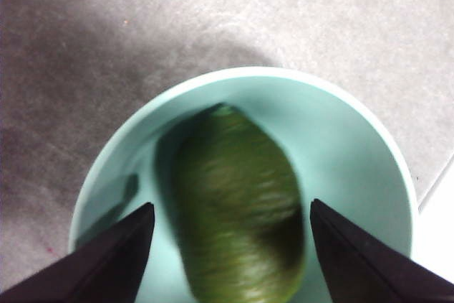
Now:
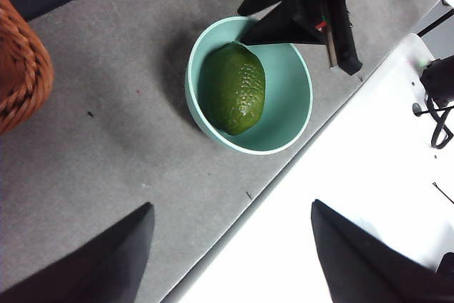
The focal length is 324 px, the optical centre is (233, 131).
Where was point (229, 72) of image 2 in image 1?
[197, 209]
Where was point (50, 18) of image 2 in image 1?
out of view
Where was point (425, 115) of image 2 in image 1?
out of view
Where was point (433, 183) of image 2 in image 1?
out of view
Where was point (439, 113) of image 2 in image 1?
out of view
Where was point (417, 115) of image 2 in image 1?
out of view
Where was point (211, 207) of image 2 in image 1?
out of view
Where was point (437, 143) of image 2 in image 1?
out of view
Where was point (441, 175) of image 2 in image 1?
out of view
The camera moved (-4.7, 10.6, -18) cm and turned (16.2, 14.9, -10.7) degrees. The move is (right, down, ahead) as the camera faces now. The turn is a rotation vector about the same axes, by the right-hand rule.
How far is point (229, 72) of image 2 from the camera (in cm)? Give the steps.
In image 1: (197, 209)
Lens distortion: small
Corrected for the turn = (197, 209) rotated by (-16.2, -14.9, 10.7) degrees = (70, 308)
Parallax in y = 308 - 72 = 236 px
Pixels from centre = 308 - 131 = 177 px
Depth = (focal length * move down - pixels from centre * move ahead) / parallax = (324 * 10.6 - 177 * (-18)) / 236 = (3434.4 - (-3186)) / 236 = 6620.4 / 236 = 28.1 cm
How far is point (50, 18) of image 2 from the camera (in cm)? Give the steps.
In image 1: out of view, so can't triangulate
Depth ~ 26.3 cm
